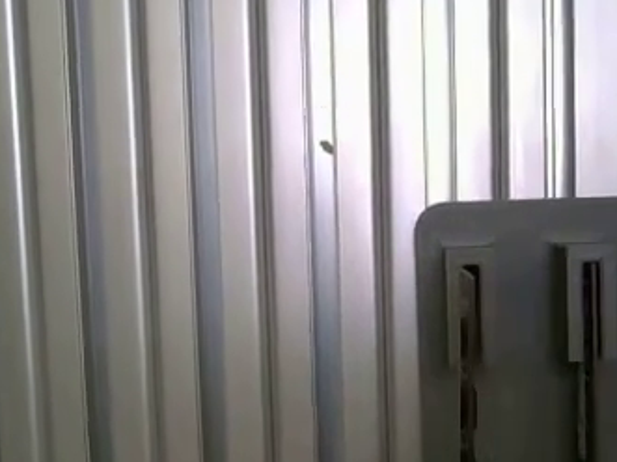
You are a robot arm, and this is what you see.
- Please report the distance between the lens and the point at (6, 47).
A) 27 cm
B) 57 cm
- A) 27 cm
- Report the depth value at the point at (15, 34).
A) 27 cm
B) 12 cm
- A) 27 cm
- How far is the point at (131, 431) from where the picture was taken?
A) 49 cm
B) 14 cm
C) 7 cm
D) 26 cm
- D) 26 cm
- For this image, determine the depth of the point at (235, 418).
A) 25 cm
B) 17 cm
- A) 25 cm
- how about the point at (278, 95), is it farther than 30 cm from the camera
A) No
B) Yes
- A) No
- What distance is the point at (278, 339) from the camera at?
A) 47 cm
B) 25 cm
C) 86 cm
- B) 25 cm
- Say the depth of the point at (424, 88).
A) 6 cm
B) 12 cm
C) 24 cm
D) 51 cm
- C) 24 cm
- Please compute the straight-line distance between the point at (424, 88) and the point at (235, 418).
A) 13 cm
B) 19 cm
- A) 13 cm
